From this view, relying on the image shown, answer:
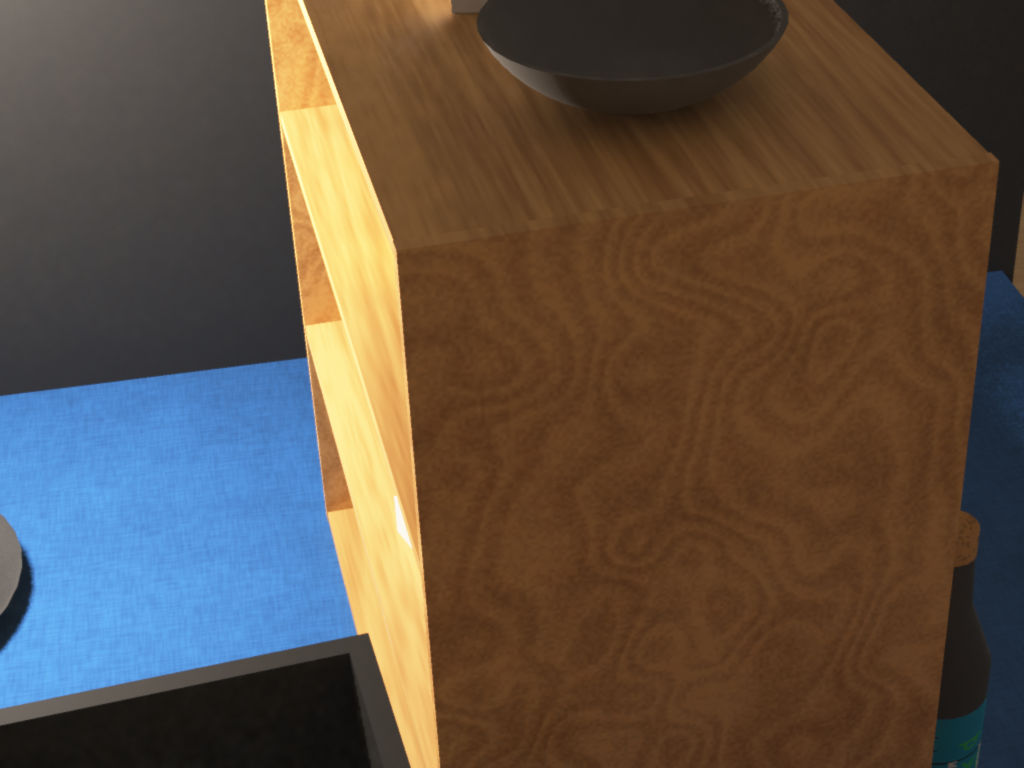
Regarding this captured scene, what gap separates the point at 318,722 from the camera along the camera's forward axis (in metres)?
1.078

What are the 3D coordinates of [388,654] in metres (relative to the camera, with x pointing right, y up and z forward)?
(-0.085, -0.186, 1.297)

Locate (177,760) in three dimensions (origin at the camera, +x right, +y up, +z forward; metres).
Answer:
(-0.189, -0.213, 1.065)

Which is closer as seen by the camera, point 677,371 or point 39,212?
point 677,371

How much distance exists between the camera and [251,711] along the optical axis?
106.1cm

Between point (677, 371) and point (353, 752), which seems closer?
point (677, 371)

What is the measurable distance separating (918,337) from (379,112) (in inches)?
10.27

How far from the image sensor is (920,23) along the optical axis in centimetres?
156.5

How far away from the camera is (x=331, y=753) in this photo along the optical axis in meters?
1.093

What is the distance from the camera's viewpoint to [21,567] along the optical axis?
1370mm

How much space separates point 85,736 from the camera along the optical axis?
1039 millimetres

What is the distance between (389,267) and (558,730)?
30.1 cm

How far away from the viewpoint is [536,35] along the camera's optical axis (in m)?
0.886

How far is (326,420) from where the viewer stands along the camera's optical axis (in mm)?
1391

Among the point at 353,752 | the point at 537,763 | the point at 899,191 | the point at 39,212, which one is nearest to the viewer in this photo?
the point at 899,191

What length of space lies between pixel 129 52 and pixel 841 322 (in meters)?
0.817

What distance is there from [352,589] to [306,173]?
334 millimetres

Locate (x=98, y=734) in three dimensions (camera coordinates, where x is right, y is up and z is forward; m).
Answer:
(-0.228, -0.194, 1.040)

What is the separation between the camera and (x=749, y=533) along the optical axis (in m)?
0.865

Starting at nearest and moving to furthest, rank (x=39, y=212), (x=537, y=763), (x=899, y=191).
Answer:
1. (x=899, y=191)
2. (x=537, y=763)
3. (x=39, y=212)

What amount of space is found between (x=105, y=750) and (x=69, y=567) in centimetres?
37.9

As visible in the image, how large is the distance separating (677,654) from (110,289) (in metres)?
0.818
